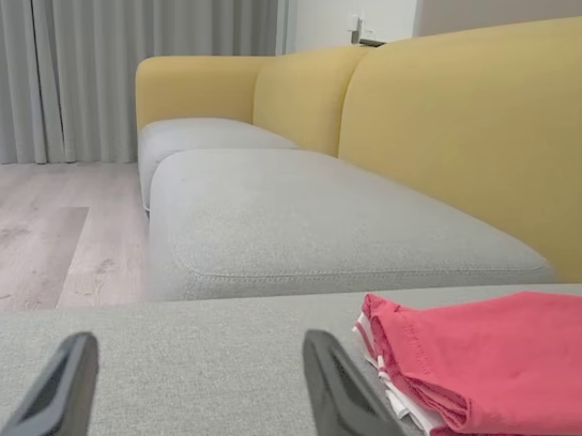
Operator: What distance is there between the spot at pixel column 236, row 434 and the folded jersey near column 571, row 401? (in inches) Roughly is fine. Return JSON.
Robot: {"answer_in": 7}
Operator: I'm trying to figure out if the spot at pixel column 429, row 352 or the spot at pixel column 76, row 277 is closer to the camera. Which? Return JSON.
Robot: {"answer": "spot at pixel column 429, row 352"}
Operator: What's the camera depth reading for the folded jersey near column 571, row 401? (in inches) Roughly is fine. Return JSON.
Robot: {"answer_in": 10}
Operator: Where along the depth axis is the spot at pixel column 320, row 4, counting from the camera? (in inches) Roughly is fine. Return JSON.
Robot: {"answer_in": 114}
Operator: Would you say the spot at pixel column 486, row 375 or the spot at pixel column 458, row 207 is farther from the camera? Return JSON.
Robot: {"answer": "spot at pixel column 458, row 207"}
Operator: is the spot at pixel column 236, row 434 further away than 6 inches from cam
Return JSON.
Robot: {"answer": true}
